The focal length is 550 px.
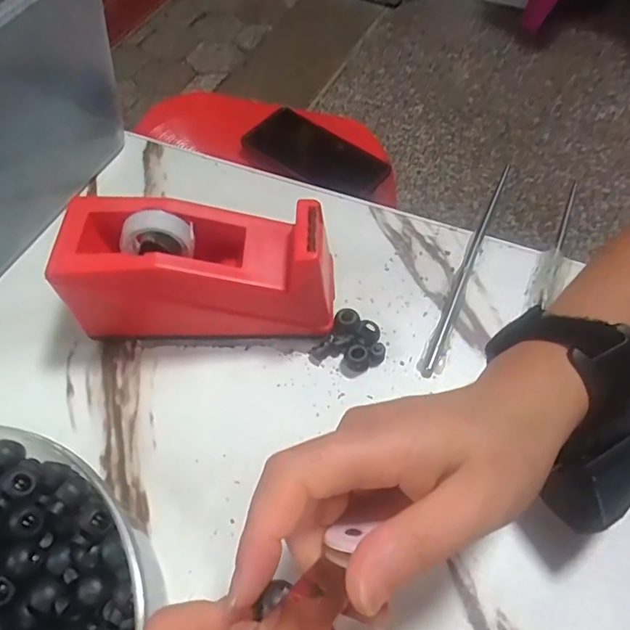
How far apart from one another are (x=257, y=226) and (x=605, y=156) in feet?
4.808

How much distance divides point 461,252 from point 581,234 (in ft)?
3.540

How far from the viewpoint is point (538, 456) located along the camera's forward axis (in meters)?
0.196

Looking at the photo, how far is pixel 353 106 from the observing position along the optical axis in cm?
152.1

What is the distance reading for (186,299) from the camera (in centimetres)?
30.1

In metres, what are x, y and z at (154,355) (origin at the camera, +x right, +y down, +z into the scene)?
(-0.097, 0.024, 0.330)

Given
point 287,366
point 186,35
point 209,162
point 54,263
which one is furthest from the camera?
point 186,35

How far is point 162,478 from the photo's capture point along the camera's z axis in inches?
11.46

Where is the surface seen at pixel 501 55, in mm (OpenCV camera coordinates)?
(562, -780, 1639)

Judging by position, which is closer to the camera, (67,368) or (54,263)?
(54,263)

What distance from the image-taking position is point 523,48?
5.430ft

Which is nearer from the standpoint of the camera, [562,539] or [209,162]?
[562,539]

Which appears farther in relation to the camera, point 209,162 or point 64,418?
point 209,162

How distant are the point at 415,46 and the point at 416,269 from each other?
1450 mm

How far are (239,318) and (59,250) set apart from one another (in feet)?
0.337

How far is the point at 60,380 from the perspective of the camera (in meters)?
0.324

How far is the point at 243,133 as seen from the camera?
63.5 centimetres

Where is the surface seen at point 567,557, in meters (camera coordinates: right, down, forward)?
(0.120, 0.115, 0.259)

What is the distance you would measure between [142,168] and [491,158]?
4.127 feet

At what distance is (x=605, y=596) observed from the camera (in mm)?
250

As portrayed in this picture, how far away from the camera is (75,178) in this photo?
0.398 metres

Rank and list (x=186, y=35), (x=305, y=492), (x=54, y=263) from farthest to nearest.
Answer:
1. (x=186, y=35)
2. (x=54, y=263)
3. (x=305, y=492)

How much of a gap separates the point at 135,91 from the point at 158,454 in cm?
151.2
